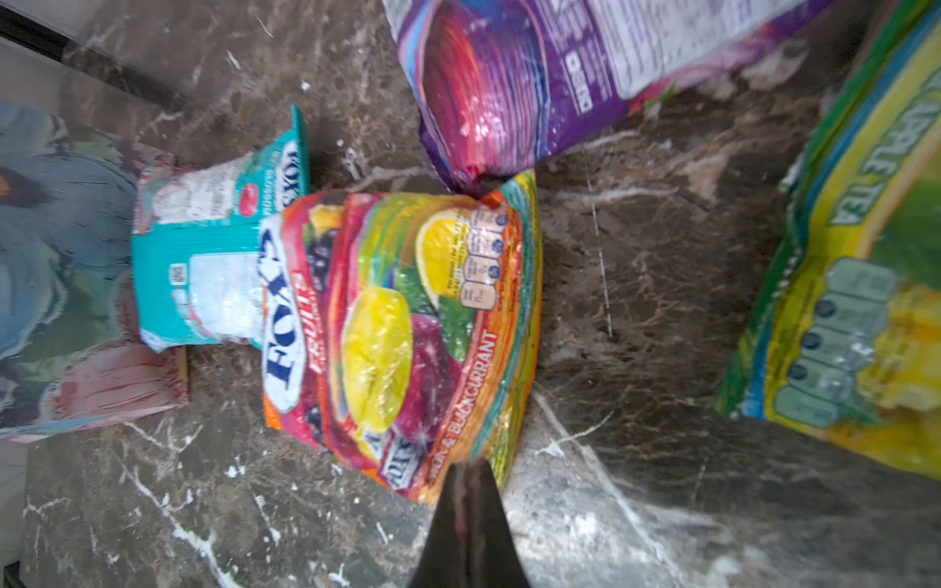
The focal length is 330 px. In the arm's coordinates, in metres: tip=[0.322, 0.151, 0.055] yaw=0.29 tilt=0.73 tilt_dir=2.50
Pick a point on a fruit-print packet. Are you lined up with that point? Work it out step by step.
Fruit-print packet: at (403, 280)
Spot straight below the gripper: (513, 443)
Gap right in the picture: about -0.027 m
Gap up in the picture: about 0.056 m
Picture right, in the arm's axes = (cos(yaw), sin(yaw)) = (cos(0.29), sin(0.29)) = (0.958, 0.286)
Picture up, in the arm's axes = (-sin(yaw), cos(yaw)) = (-0.286, 0.958)
Move = gap right * picture right + gap up * picture up = -0.027 * (0.958, 0.286) + 0.056 * (-0.286, 0.958) = (-0.042, 0.046) m
Goal = tip + move = (0.322, 0.151) + (-0.042, 0.046) = (0.280, 0.197) m
Distance to move = sqrt((-0.042)^2 + 0.046^2) = 0.062 m
Lined up (within 0.02 m)? 0.062 >= 0.02, so no
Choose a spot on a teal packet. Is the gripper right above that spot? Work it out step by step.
Teal packet: at (201, 211)
Spot straight below the gripper: (513, 443)
Gap right in the picture: about -0.183 m
Gap up in the picture: about 0.103 m
Picture right, in the arm's axes = (cos(yaw), sin(yaw)) = (cos(0.29), sin(0.29)) = (0.958, 0.286)
Picture up, in the arm's axes = (-sin(yaw), cos(yaw)) = (-0.286, 0.958)
Move = gap right * picture right + gap up * picture up = -0.183 * (0.958, 0.286) + 0.103 * (-0.286, 0.958) = (-0.205, 0.046) m
Goal = tip + move = (0.322, 0.151) + (-0.205, 0.046) = (0.117, 0.197) m
Distance to move = sqrt((-0.205)^2 + 0.046^2) = 0.210 m
Lined up (within 0.02 m)? 0.210 >= 0.02, so no
